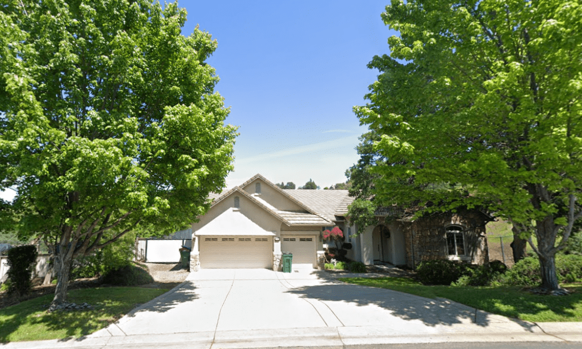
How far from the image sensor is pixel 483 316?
8.59 meters

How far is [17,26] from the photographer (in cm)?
834

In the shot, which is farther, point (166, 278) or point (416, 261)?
point (416, 261)

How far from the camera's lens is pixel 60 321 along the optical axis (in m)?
8.38

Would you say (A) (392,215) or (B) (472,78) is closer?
(B) (472,78)

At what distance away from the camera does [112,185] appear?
8.38 meters

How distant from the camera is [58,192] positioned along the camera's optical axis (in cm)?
873

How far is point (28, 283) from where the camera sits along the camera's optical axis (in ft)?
38.5

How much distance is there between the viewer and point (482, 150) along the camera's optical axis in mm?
10227

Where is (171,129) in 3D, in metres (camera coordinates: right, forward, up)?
(-3.49, 9.12, 1.31)

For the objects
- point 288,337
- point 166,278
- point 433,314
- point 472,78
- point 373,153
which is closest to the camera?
point 288,337

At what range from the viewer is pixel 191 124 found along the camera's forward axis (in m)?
8.98

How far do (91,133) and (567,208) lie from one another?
16.5m

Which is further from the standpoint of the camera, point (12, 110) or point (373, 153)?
point (373, 153)

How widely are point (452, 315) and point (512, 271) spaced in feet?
21.9

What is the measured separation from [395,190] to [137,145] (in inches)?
353

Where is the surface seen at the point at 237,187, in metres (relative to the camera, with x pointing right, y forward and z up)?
(-3.38, 19.58, -0.84)

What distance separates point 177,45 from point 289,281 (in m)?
11.4

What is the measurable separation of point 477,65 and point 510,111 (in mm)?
2108

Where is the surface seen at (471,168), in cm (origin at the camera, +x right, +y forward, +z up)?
(513, 884, 17)

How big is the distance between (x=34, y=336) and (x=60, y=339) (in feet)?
2.17

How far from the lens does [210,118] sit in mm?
9367

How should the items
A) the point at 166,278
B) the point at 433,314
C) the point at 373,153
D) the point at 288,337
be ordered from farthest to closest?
the point at 373,153 → the point at 166,278 → the point at 433,314 → the point at 288,337
